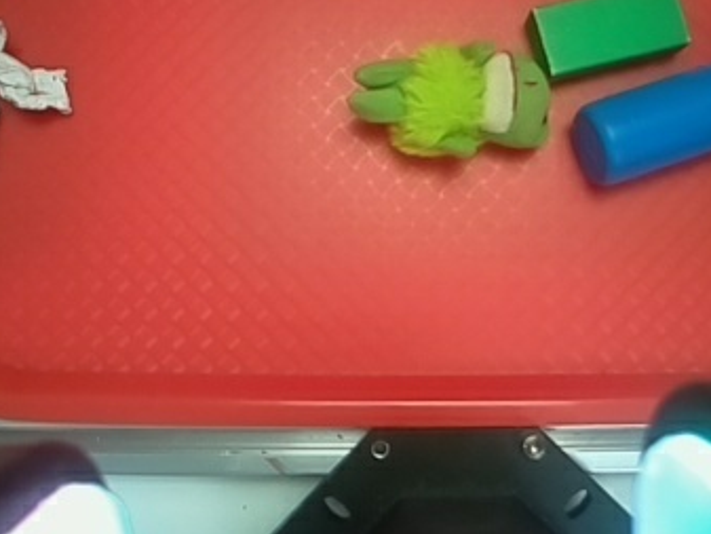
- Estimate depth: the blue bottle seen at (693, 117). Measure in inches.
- That's 10.0 in.
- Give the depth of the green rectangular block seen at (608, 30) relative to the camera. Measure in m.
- Estimated at 0.265 m.
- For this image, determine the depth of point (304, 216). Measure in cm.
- It's about 27.7 cm away.
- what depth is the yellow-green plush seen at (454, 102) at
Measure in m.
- 0.251 m or so.
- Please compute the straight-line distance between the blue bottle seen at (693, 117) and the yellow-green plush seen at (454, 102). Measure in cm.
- 9.2 cm
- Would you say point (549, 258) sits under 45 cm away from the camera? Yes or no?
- yes
